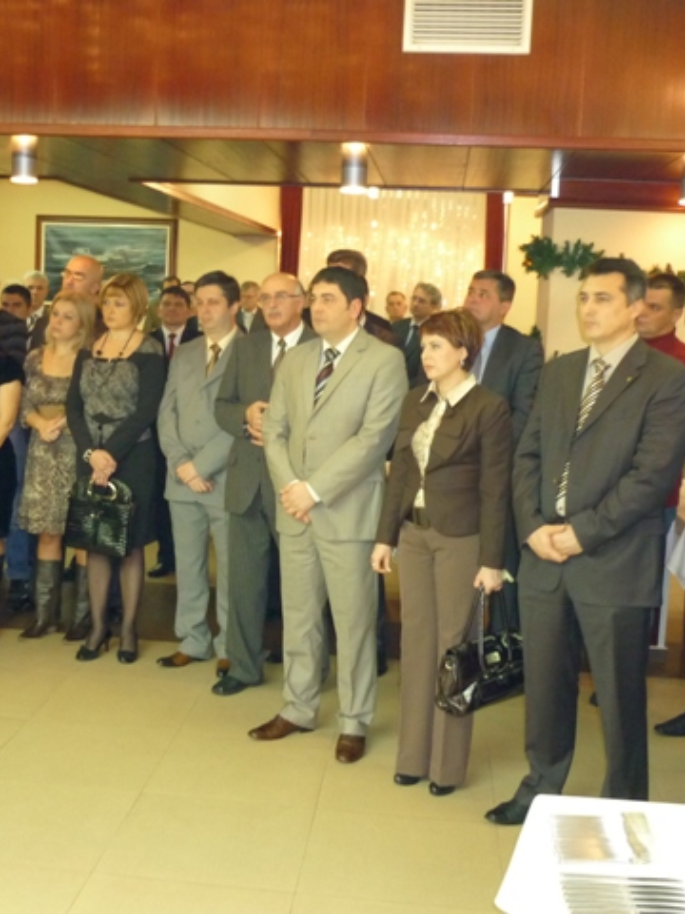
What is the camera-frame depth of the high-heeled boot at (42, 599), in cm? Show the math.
Edge pixels: (53, 560), (37, 638)
True span parallel to the image plane ~ 39.5 cm
Span in pixels = sqrt((53 - 37)**2 + (638 - 560)**2) = 80 px
Focal length ~ 1160 px
Distance = focal length * true span / span in pixels = 1160 * 39.5 / 80 = 572.8 cm
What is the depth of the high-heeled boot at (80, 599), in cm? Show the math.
Edge pixels: (85, 565), (73, 641)
True span parallel to the image plane ~ 38.2 cm
Span in pixels = sqrt((85 - 73)**2 + (641 - 565)**2) = 77 px
Distance = focal length * true span / span in pixels = 1160 * 38.2 / 77 = 575.5 cm
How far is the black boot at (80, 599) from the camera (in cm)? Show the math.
Edge pixels: (84, 565), (72, 641)
True span parallel to the image plane ~ 38.6 cm
Span in pixels = sqrt((84 - 72)**2 + (641 - 565)**2) = 77 px
Distance = focal length * true span / span in pixels = 1160 * 38.6 / 77 = 581.5 cm
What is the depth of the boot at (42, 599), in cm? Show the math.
Edge pixels: (54, 560), (37, 638)
True span parallel to the image plane ~ 39.4 cm
Span in pixels = sqrt((54 - 37)**2 + (638 - 560)**2) = 80 px
Distance = focal length * true span / span in pixels = 1160 * 39.4 / 80 = 571.3 cm
